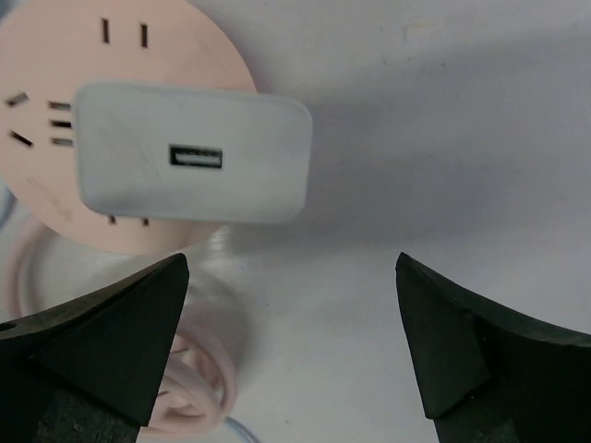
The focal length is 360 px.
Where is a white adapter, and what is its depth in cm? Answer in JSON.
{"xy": [164, 151], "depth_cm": 9.5}
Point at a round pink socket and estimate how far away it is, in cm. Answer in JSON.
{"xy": [60, 45], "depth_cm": 12.4}
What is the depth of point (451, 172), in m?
0.18
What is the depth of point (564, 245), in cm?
20.1
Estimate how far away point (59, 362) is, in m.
0.07
